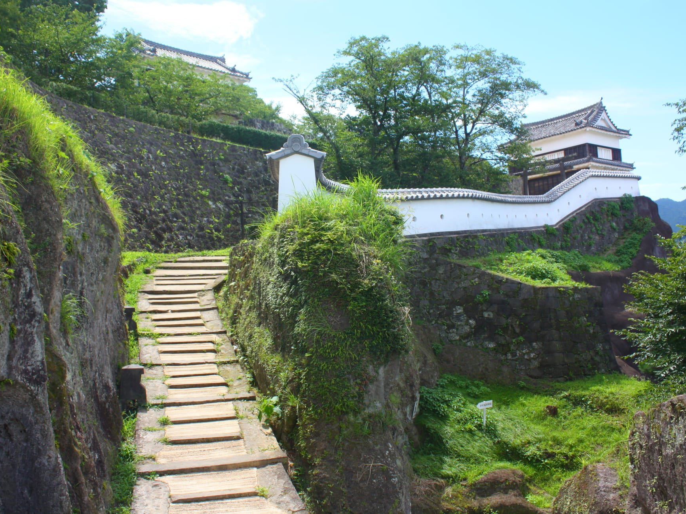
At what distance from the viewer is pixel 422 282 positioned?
10689mm

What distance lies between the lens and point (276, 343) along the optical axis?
613 centimetres

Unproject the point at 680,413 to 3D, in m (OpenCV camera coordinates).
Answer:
(3.13, 1.45, 4.92)

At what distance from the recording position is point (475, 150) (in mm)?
19362

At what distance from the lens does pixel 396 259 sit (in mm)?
6476

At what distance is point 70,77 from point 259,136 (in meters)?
6.58

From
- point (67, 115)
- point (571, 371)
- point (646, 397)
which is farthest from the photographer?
point (67, 115)

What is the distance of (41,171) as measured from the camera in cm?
378

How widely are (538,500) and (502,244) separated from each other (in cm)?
700

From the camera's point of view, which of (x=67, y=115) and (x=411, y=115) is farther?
(x=411, y=115)

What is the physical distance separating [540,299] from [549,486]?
397 centimetres

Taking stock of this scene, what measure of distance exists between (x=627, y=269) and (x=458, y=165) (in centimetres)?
678

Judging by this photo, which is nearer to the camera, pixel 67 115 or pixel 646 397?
pixel 646 397

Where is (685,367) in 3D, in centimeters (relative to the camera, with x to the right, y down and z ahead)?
(473, 153, 735)

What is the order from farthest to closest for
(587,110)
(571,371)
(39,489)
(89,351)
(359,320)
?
(587,110) → (571,371) → (359,320) → (89,351) → (39,489)

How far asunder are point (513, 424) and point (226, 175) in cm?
1154

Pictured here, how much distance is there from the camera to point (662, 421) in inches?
205

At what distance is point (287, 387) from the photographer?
565 centimetres

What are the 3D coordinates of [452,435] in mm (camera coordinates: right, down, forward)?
(1680, 2751, 8049)

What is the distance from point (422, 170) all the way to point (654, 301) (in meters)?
10.4

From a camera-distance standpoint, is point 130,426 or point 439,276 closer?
point 130,426

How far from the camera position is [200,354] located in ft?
23.7

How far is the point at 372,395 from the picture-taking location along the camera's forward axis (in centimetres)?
537
